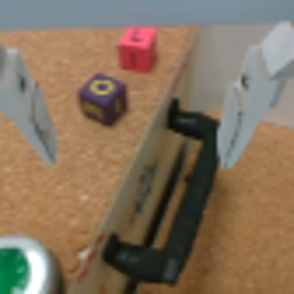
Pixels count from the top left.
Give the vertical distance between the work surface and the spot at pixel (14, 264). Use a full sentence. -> Relative to the work surface, the height of the spot at pixel (14, 264) is 4.0 cm.
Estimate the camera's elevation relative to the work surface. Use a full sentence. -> The camera is 29.4 cm above the work surface.
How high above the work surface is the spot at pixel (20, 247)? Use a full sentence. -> The spot at pixel (20, 247) is 3.8 cm above the work surface.
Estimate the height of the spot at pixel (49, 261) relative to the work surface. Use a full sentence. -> Relative to the work surface, the height of the spot at pixel (49, 261) is 3.2 cm.
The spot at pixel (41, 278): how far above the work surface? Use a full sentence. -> The spot at pixel (41, 278) is 3.6 cm above the work surface.
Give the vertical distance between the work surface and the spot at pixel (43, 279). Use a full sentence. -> Relative to the work surface, the height of the spot at pixel (43, 279) is 3.5 cm.
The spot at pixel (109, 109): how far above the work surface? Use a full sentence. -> Relative to the work surface, the height of the spot at pixel (109, 109) is 2.7 cm.
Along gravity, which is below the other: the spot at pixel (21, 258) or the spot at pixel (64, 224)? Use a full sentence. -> The one that's lower is the spot at pixel (64, 224).
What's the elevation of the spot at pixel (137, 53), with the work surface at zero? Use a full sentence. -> The spot at pixel (137, 53) is 2.7 cm above the work surface.
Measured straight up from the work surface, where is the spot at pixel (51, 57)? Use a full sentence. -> Measured up from the work surface, the spot at pixel (51, 57) is at 0.0 cm.
